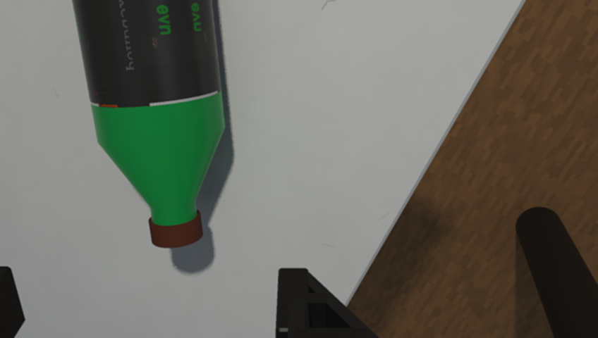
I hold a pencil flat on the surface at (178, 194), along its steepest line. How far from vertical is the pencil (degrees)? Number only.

44

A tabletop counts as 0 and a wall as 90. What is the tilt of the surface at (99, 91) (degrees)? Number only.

24

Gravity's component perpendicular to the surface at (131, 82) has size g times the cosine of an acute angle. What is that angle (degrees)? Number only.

7

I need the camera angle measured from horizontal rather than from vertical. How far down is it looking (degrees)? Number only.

68

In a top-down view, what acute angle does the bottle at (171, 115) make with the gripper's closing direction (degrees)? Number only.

86

